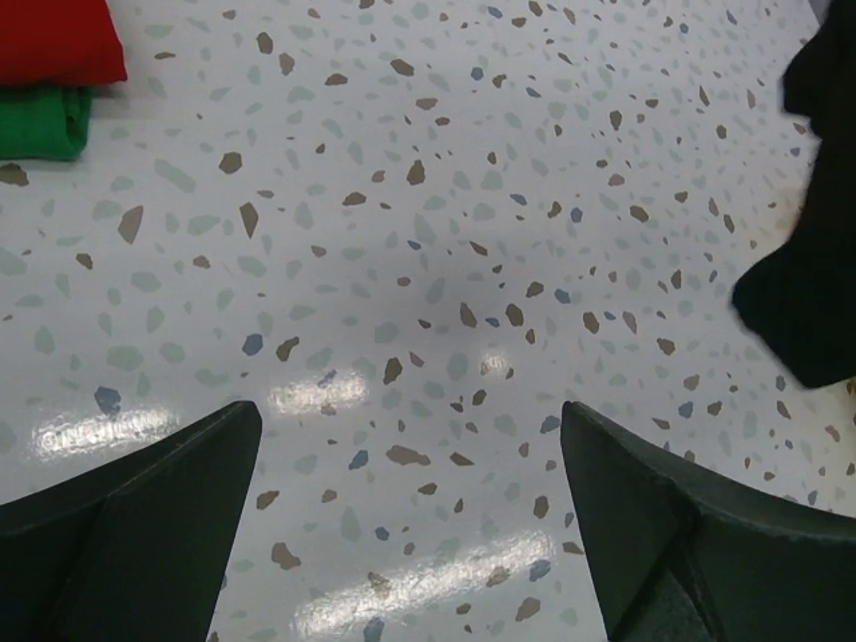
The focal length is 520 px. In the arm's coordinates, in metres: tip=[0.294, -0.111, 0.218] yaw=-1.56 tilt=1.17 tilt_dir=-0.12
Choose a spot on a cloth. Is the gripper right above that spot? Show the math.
Cloth: pixel (43, 117)
Going straight down, the gripper lands at: (324, 455)
Error right in the image: about -0.185 m
Error up in the image: about 0.193 m
Image right, in the arm's axes = (cos(yaw), sin(yaw)) = (cos(-1.56), sin(-1.56)) = (0.011, -1.000)
Image up, in the arm's axes = (-sin(yaw), cos(yaw)) = (1.000, 0.011)
Move = error right * image right + error up * image up = -0.185 * (0.011, -1.000) + 0.193 * (1.000, 0.011) = (0.191, 0.187) m
Target = tip + move = (0.294, -0.111) + (0.191, 0.187) = (0.485, 0.076) m
Length of the move = sqrt(0.191^2 + 0.187^2) = 0.267 m
Lined up (within 0.02 m)? 0.267 >= 0.02, so no
